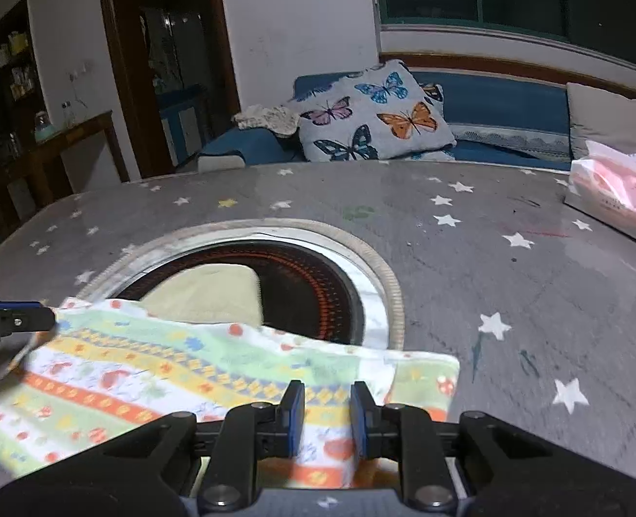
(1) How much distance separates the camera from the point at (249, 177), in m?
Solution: approx. 0.500 metres
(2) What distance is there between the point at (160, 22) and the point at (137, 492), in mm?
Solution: approx. 4289 millimetres
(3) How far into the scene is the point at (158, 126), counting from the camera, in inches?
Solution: approx. 93.1 inches
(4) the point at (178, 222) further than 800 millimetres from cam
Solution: no
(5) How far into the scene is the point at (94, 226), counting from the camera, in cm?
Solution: approx. 45.9 centimetres
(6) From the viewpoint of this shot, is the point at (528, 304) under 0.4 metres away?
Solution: yes
